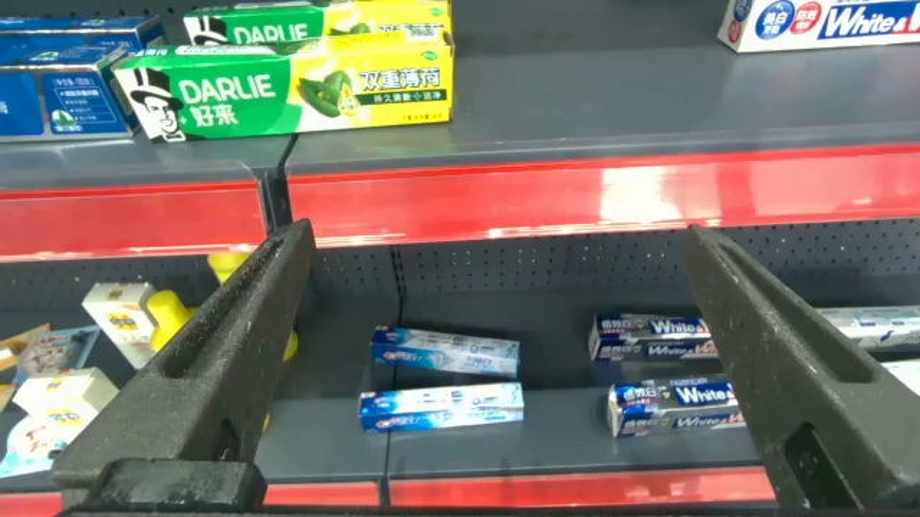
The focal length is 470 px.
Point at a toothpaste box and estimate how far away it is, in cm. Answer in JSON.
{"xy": [410, 410], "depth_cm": 60.7}
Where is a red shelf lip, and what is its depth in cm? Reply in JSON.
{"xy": [838, 184], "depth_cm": 25.5}
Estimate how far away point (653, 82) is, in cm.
31.9
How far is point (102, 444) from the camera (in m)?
0.07
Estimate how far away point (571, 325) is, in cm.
72.0
